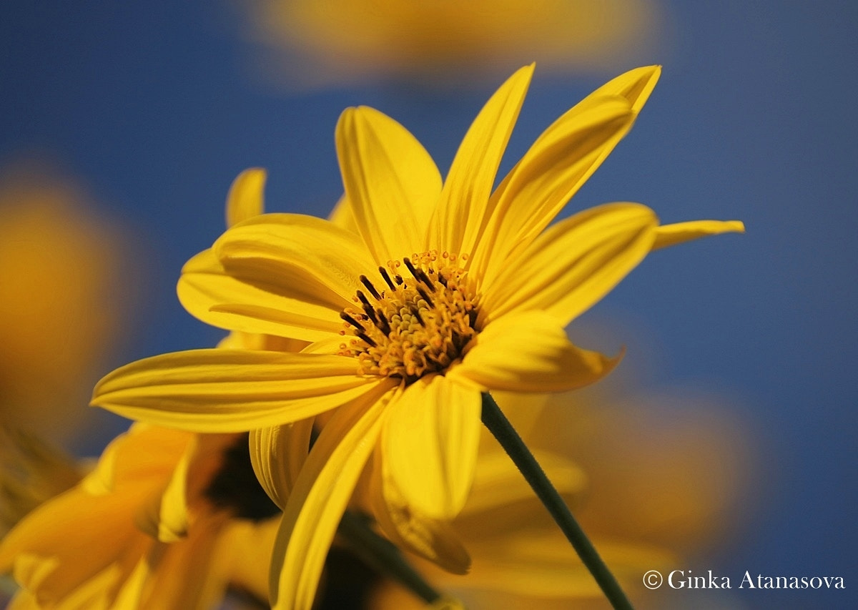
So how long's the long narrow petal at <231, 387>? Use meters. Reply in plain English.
It comes to about 0.034 metres.
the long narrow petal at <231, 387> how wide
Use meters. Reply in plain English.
I'd estimate 0.010 metres.
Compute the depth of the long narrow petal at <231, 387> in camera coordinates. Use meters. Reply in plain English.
0.166 metres.
